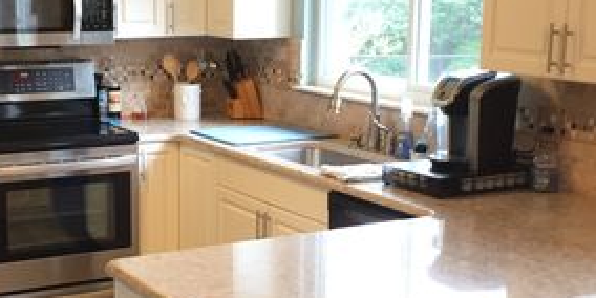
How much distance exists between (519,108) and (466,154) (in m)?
0.35

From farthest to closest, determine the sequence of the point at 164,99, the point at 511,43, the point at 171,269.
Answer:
the point at 164,99
the point at 511,43
the point at 171,269

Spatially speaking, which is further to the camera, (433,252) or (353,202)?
(353,202)

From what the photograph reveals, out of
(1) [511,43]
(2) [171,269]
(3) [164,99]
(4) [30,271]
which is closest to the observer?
(2) [171,269]

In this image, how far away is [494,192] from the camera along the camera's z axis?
303 cm

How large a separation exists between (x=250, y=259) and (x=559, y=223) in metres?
0.96

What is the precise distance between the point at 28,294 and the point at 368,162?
159 centimetres

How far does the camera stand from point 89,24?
164 inches

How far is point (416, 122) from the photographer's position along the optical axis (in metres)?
3.68

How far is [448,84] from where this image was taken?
308cm

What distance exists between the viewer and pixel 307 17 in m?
4.38

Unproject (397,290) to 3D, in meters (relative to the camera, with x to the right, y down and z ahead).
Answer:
(0.22, 0.32, 2.08)

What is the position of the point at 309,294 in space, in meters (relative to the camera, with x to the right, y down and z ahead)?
(0.02, 0.32, 2.04)

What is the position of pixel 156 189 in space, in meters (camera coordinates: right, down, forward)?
(-0.66, 0.19, 4.23)

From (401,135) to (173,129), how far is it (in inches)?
48.9

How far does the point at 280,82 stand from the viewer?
4567 mm

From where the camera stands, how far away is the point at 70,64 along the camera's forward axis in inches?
173

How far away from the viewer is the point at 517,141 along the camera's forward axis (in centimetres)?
325

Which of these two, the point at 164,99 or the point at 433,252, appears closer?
the point at 433,252

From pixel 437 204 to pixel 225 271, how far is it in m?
0.93

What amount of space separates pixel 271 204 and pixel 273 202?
20mm

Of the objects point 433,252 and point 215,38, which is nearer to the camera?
point 433,252

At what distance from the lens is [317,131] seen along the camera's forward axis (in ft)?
13.9
